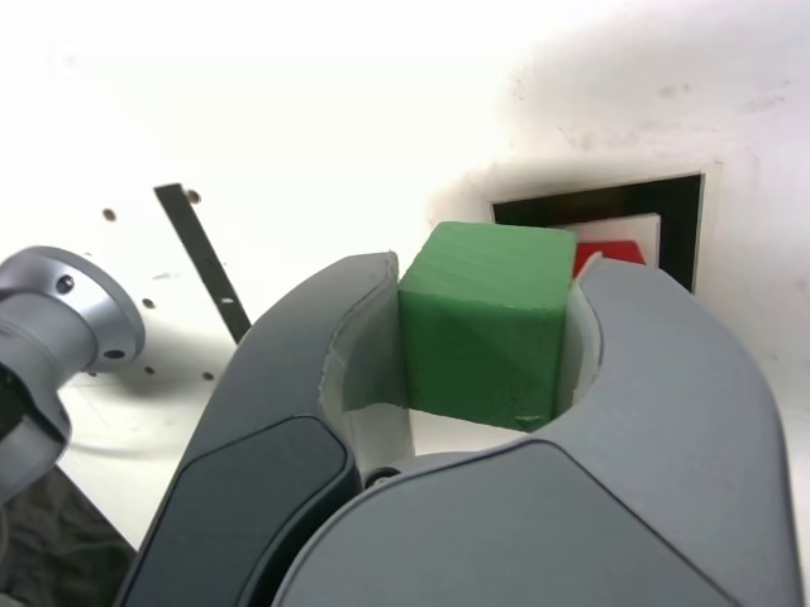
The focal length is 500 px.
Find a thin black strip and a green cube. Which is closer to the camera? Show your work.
Thin black strip: at (172, 199), depth: about 28.9 cm
Green cube: at (485, 287), depth: about 11.2 cm
Comparison: 11.2 < 28.9
Closer: green cube
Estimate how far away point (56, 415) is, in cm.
30.8
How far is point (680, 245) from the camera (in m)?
0.247
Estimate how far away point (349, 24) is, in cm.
21.8
